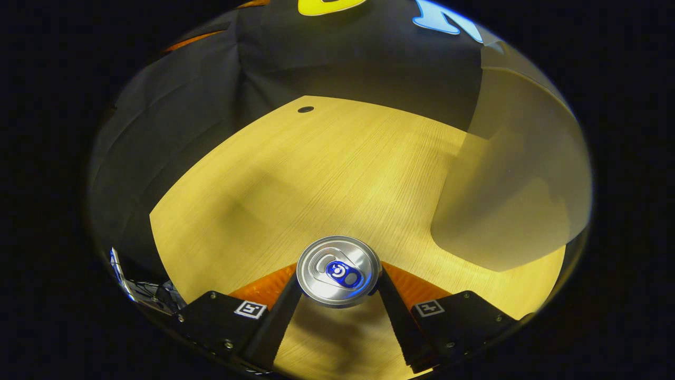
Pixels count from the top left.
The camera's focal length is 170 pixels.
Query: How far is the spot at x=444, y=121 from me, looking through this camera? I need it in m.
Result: 0.371m
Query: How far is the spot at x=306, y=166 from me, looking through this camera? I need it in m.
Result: 0.305m
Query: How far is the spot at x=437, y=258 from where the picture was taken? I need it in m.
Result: 0.177m
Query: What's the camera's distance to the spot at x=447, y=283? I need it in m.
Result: 0.152m
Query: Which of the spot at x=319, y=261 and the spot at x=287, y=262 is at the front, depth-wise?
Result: The spot at x=319, y=261
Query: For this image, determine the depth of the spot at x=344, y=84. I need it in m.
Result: 0.445m
